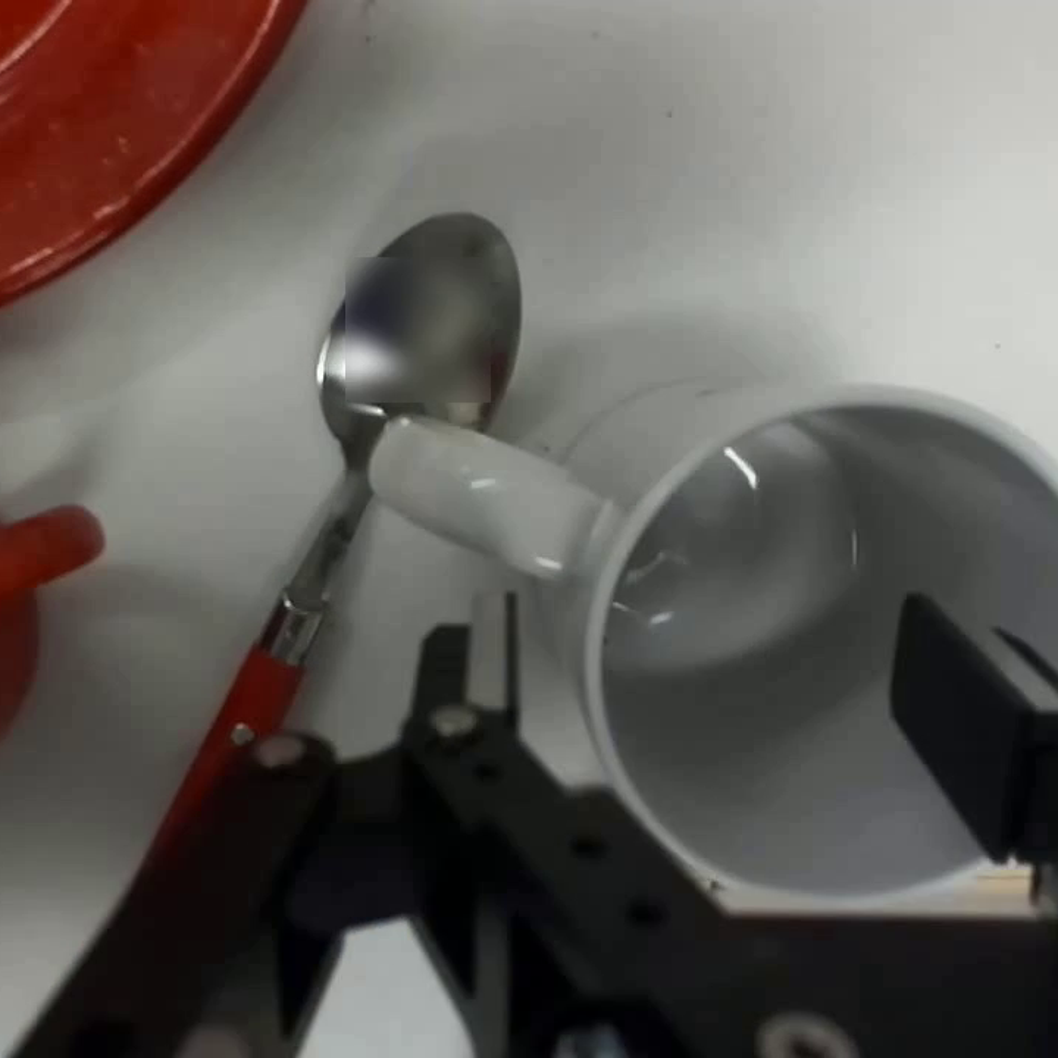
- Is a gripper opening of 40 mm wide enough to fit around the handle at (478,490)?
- Yes.
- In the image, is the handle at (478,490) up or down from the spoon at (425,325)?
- Down.
